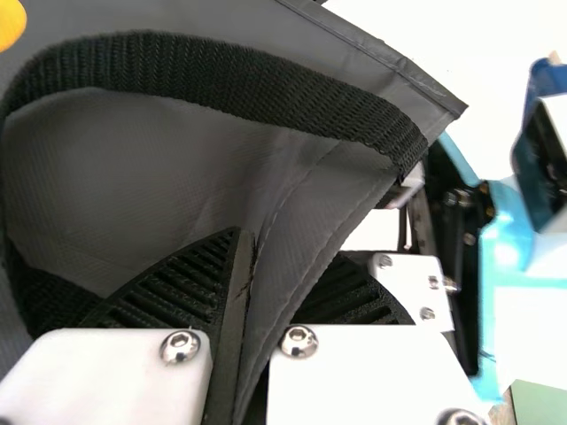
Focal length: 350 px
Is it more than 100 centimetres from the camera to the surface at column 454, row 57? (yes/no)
no
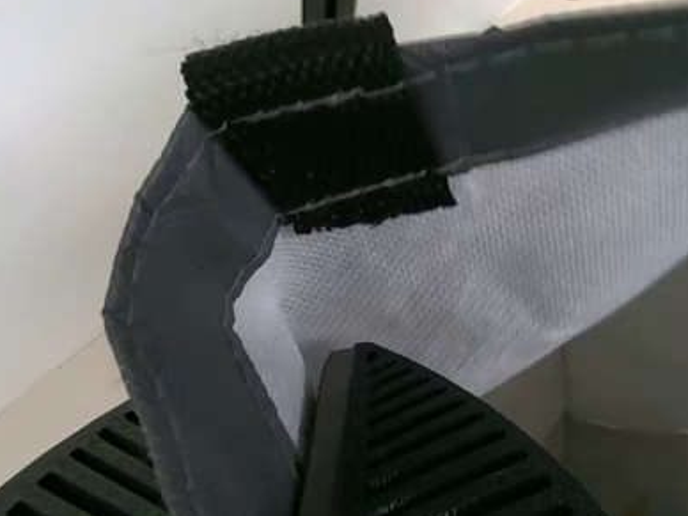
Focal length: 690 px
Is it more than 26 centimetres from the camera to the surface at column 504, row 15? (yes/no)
yes
